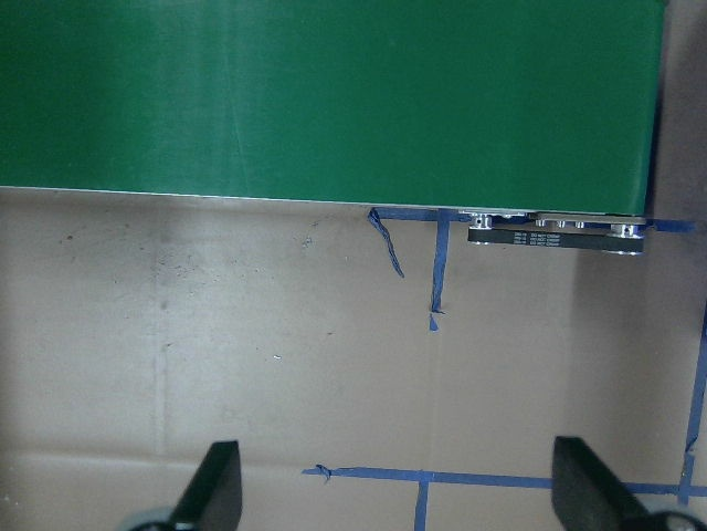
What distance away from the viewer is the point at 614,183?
36.9 cm

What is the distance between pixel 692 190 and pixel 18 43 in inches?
21.47

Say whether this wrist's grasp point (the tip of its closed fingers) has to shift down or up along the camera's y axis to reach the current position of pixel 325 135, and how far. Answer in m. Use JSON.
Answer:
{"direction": "up", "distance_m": 0.151}

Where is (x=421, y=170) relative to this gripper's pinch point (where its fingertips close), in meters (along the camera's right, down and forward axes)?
(0.036, -0.126, 0.212)

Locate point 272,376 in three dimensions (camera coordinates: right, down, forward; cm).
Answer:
(-7.6, 10.1, 46.8)

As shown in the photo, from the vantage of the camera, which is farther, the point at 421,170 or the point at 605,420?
the point at 605,420

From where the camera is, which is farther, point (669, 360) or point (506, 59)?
point (669, 360)

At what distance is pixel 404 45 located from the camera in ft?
1.190

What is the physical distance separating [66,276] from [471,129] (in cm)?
37.1

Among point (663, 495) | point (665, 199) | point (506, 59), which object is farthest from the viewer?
point (663, 495)

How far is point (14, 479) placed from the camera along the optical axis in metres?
0.489

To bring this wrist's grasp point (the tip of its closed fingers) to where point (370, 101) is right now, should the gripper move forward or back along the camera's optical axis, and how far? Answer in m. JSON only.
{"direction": "forward", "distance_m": 0.208}

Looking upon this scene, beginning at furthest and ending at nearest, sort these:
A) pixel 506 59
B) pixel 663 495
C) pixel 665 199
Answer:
pixel 663 495 > pixel 665 199 > pixel 506 59

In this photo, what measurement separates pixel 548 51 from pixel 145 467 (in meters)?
0.492

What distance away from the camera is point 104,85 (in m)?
0.372

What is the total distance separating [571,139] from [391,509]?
0.358m

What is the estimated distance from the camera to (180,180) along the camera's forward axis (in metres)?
0.377

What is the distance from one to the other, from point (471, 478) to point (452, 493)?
0.023 m

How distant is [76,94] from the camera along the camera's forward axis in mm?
374

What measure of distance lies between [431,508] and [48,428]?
1.205 ft

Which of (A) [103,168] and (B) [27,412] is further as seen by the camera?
(B) [27,412]

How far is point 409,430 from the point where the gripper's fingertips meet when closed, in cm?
32.6

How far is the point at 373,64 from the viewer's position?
0.365 metres

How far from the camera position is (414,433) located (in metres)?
0.471

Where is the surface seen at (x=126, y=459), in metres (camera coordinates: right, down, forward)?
(-0.216, 0.183, 0.483)

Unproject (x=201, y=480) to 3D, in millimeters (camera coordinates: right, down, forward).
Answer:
(-37, 51, 122)

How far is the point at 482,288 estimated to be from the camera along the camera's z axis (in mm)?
452
